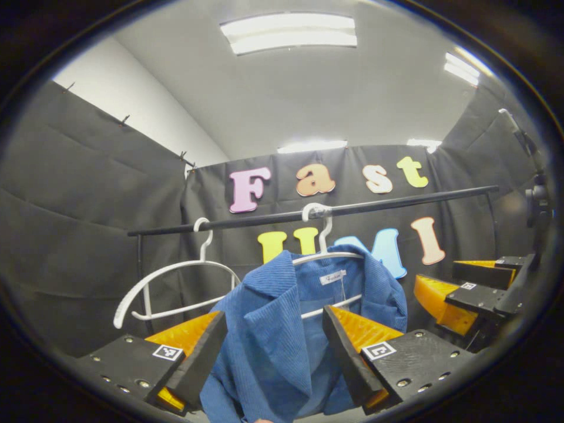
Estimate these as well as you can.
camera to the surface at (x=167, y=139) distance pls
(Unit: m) 1.488m
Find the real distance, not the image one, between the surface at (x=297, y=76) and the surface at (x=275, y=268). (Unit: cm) 218.1cm
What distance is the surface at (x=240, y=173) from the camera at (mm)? 1206mm
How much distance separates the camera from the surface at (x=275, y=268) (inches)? 8.9in
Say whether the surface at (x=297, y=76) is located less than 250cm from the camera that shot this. Yes
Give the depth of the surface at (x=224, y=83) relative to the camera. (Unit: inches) 62.7in
